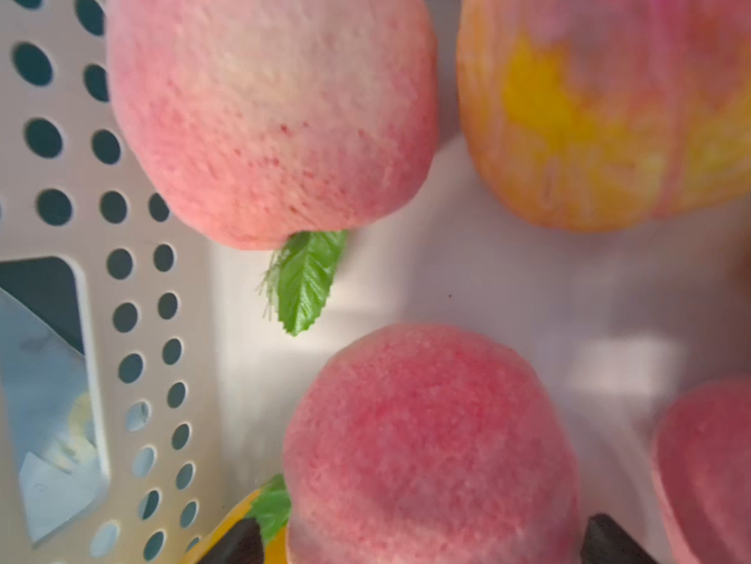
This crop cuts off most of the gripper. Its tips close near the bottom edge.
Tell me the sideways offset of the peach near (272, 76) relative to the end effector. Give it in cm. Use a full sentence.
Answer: The horizontal offset in the image from the tool tip to the peach near (272, 76) is 2.6 centimetres left.
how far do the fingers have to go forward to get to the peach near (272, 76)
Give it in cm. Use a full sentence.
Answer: In the pointing direction, the distance still to close between the jaws and the peach near (272, 76) is 1.7 centimetres.
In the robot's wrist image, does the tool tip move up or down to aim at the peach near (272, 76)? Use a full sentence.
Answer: Per the wrist feed, pointing the jaws at the peach near (272, 76) needs a move up.
